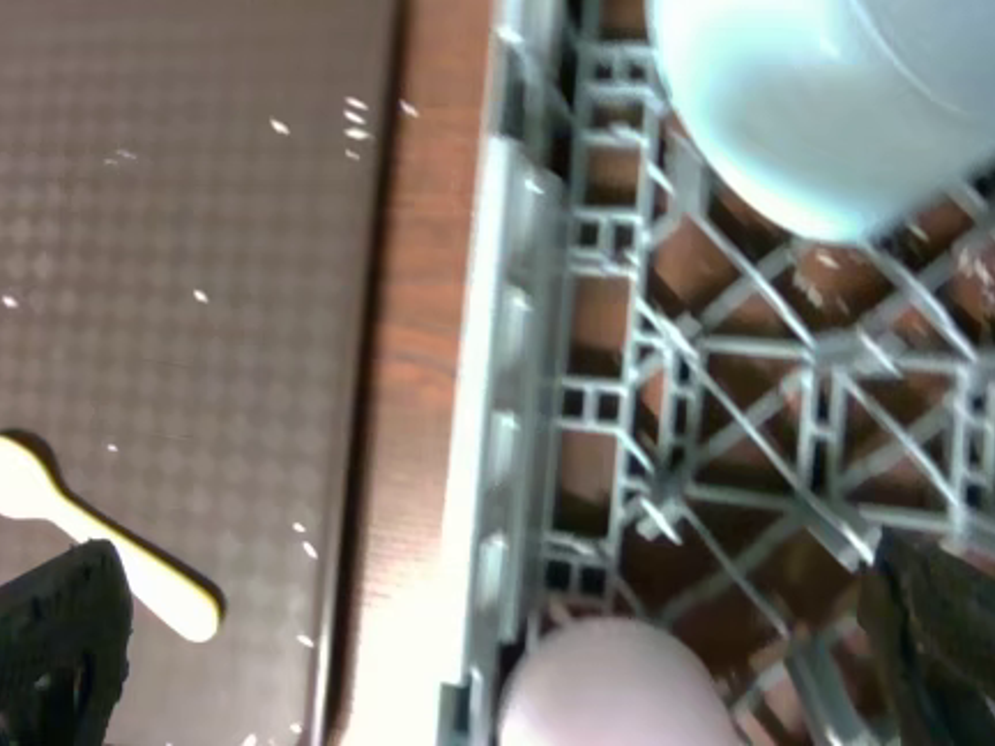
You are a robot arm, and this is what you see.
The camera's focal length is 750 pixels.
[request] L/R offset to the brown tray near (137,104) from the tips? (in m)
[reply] left: 0.17m
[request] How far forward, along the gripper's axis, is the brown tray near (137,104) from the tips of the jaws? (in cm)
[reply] 31cm
